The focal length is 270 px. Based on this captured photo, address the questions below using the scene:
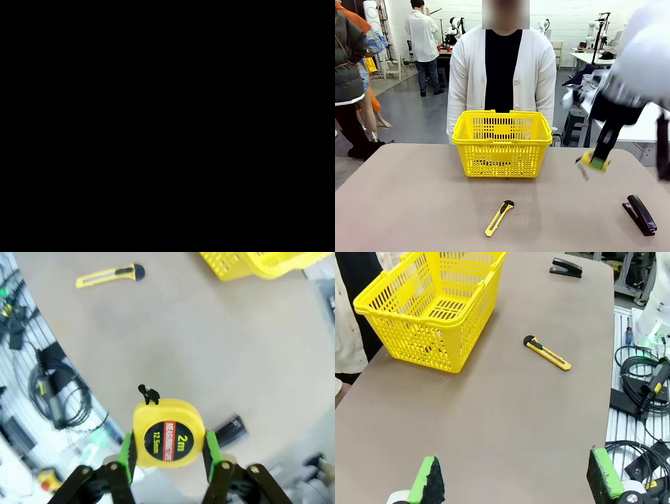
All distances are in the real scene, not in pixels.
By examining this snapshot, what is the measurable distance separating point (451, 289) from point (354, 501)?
0.632 metres

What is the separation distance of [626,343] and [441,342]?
69.3cm

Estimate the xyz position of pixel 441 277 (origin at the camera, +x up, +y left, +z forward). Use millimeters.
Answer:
(300, 185, 766)

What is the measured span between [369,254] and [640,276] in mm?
2540

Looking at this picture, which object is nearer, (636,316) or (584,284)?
(584,284)

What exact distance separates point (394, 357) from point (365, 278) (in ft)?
0.775

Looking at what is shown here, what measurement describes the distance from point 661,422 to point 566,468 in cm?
41.7

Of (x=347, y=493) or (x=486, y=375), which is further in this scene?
(x=486, y=375)

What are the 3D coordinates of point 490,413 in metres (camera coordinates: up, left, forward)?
(-0.074, 0.026, 0.566)

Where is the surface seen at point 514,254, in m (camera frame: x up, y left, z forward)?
(0.502, -0.049, 1.024)

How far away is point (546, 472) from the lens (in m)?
0.485

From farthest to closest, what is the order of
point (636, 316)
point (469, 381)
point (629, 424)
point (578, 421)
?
point (636, 316), point (629, 424), point (469, 381), point (578, 421)

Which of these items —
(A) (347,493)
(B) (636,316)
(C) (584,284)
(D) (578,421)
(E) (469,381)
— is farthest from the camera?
(B) (636,316)

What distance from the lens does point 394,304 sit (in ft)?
2.032

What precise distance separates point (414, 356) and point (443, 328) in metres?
0.176

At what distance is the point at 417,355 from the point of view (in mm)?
594

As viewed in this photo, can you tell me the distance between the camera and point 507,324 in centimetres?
74.1

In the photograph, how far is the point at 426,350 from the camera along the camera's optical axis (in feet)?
1.858

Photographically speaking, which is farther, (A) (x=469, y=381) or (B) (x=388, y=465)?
(A) (x=469, y=381)

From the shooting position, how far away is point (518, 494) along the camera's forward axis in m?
0.459

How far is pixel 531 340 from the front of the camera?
684mm

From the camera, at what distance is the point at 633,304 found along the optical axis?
2.348 metres

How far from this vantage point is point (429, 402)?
1.900 feet
